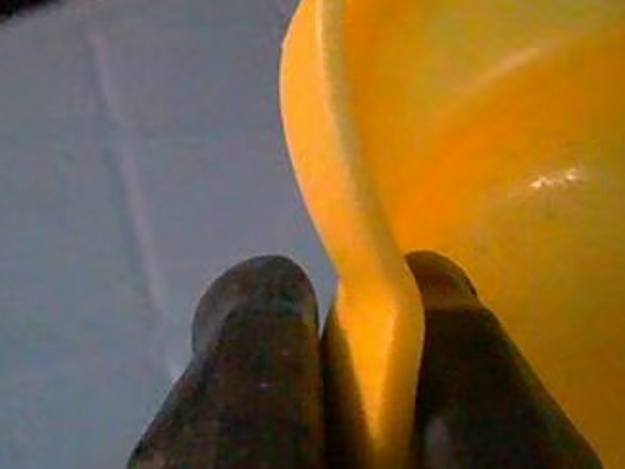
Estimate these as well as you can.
What's the camera's distance to the yellow bowl at (599, 245)?
Relative to the camera, the yellow bowl at (599, 245) sits at a depth of 13.6 centimetres.
Is the separation between pixel (31, 187) and the camera under 17 centimetres?
no
Which one is farther, camera-wise: pixel (197, 81) or pixel (310, 300)?
Ranking pixel (197, 81) and pixel (310, 300) by depth, the farther comes out as pixel (197, 81).
In the actual world, the yellow bowl at (599, 245) is how far from pixel (327, 406)?
A string stretched from the yellow bowl at (599, 245) to pixel (327, 406) would measure 8.1 centimetres.
